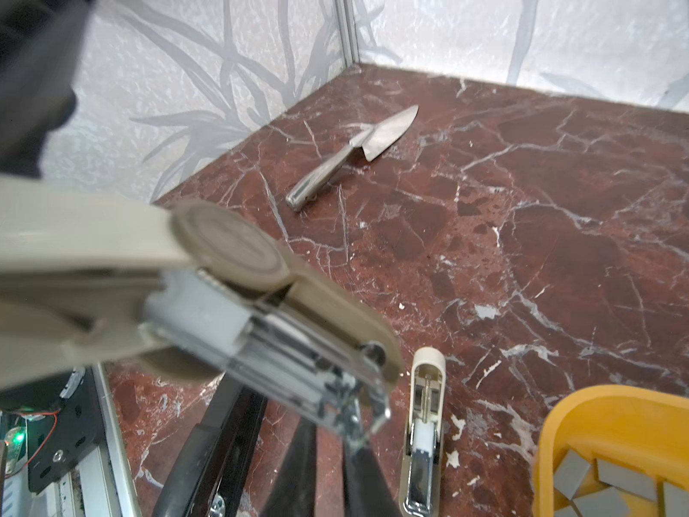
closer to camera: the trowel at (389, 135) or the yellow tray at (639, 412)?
The yellow tray.
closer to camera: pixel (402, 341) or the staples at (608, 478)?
The staples at (608, 478).
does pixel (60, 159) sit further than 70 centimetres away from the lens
No.
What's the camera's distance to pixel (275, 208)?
0.446 metres.
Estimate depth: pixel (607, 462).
0.204 metres.
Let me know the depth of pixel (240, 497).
0.234 metres.
